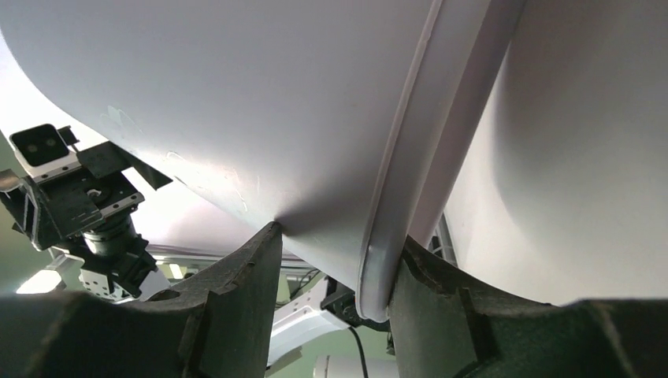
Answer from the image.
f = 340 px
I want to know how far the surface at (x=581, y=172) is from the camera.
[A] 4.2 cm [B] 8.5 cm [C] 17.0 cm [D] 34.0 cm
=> C
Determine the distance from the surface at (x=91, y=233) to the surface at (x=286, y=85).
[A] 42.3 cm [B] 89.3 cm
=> A
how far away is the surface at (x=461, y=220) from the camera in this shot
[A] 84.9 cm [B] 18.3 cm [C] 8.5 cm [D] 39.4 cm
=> D
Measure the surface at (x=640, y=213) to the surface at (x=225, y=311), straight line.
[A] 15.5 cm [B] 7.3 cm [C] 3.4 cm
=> A
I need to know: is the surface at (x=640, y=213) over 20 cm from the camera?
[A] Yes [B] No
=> B
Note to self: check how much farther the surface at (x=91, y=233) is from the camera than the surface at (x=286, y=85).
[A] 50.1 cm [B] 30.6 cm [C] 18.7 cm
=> B
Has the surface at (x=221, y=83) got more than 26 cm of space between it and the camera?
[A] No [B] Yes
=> A
